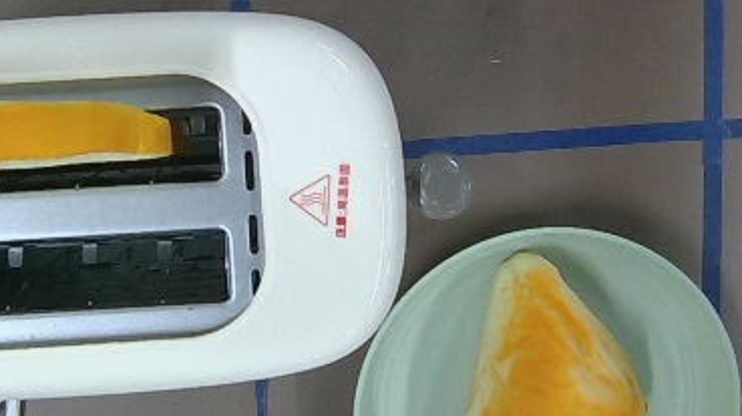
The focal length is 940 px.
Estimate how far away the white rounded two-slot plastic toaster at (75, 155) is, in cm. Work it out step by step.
Real span ≈ 12.7 cm
Edges: (66, 19), (92, 392)
Span in pixels = √((92 - 66)² + (392 - 19)²) = 374 px
Distance from the camera = focal length × real span / span in pixels = 940 × 12.7 / 374 = 31.9 cm
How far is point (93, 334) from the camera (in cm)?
32.0
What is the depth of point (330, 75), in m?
0.31
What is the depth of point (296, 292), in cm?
31.6
